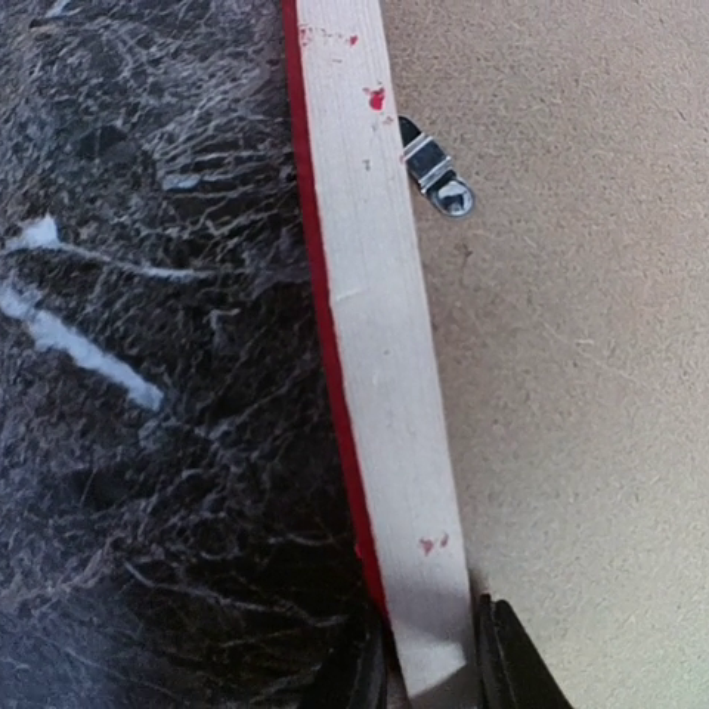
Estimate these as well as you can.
Q1. Measure the gap from the fingertips to the small metal clip. Report lengths in cm. Answer in JSON.
A1. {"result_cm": 8.8}

